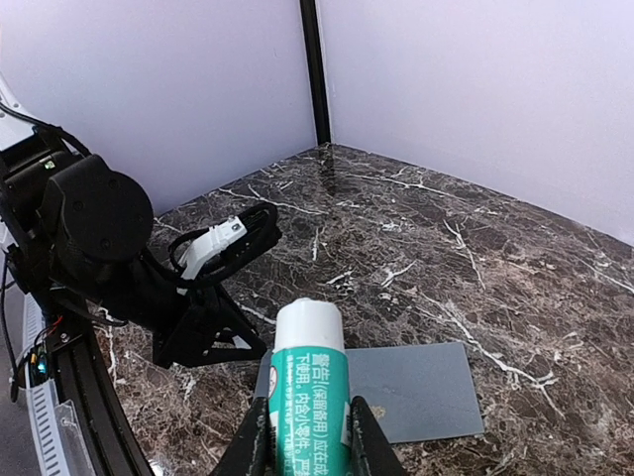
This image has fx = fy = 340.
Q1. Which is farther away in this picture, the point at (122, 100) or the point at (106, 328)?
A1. the point at (122, 100)

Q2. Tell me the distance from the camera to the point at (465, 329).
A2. approx. 0.348 m

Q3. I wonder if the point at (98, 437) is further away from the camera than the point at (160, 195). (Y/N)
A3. N

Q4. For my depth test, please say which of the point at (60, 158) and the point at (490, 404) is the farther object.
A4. the point at (490, 404)

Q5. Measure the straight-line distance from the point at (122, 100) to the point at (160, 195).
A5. approx. 0.230 m

